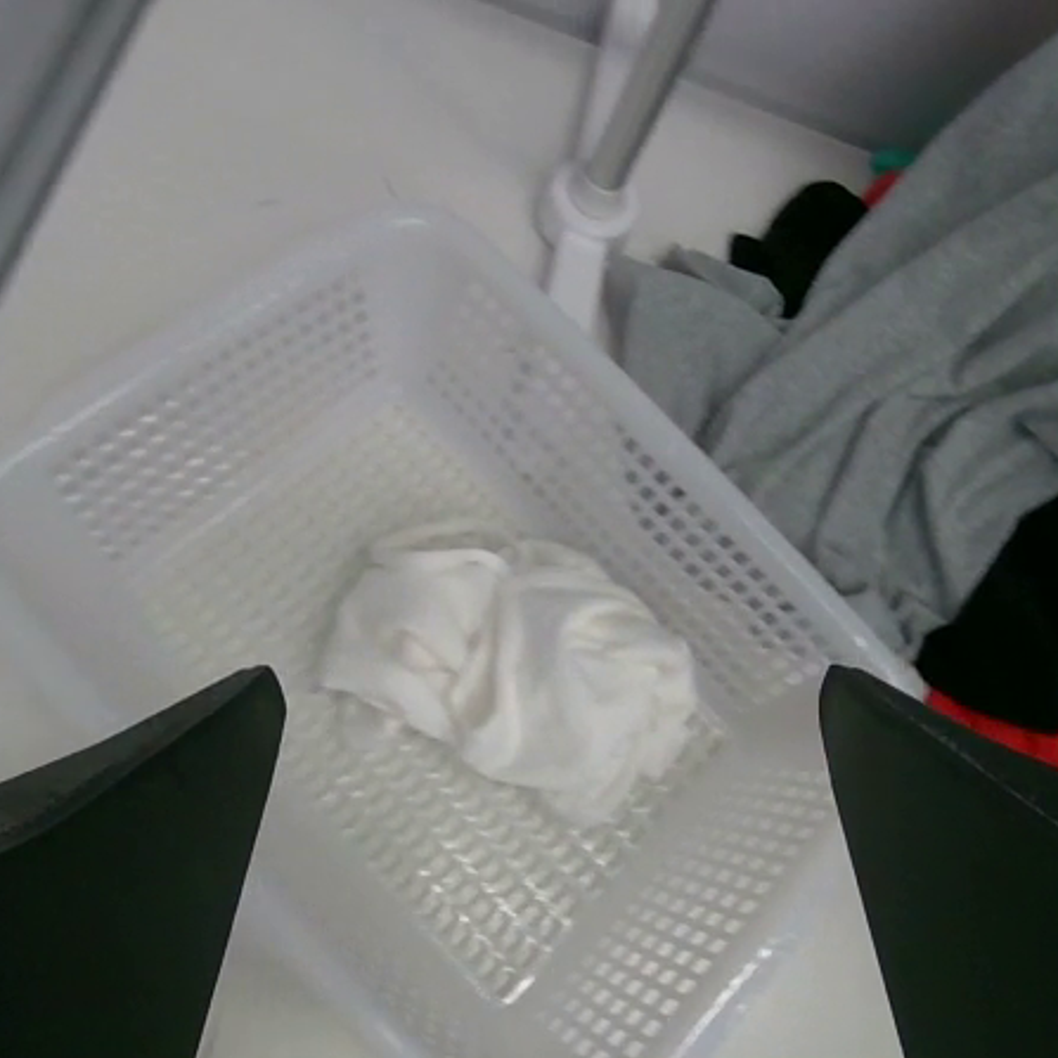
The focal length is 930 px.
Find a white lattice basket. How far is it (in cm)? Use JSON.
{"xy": [183, 521], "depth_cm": 43.9}
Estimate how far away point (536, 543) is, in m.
0.486
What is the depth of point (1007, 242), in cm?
48.5
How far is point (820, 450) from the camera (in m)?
0.505
